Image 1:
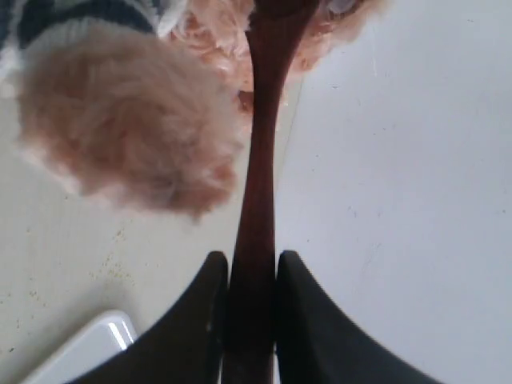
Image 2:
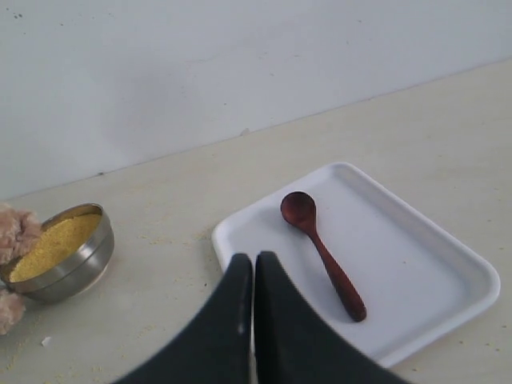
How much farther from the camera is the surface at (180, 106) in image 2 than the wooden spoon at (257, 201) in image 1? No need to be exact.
60cm.

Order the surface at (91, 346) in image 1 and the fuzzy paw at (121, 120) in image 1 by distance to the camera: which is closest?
The fuzzy paw at (121, 120) in image 1.

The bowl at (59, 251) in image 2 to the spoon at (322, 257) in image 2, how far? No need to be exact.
35cm.

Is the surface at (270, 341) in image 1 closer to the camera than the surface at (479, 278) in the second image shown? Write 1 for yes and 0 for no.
1

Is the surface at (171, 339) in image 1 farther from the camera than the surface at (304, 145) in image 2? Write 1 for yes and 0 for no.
0

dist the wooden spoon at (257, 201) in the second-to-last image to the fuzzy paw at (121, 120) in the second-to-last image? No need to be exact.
4cm.

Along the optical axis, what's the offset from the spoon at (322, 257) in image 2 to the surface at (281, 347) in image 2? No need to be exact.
-31cm.

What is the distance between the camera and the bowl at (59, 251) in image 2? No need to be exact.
52cm.

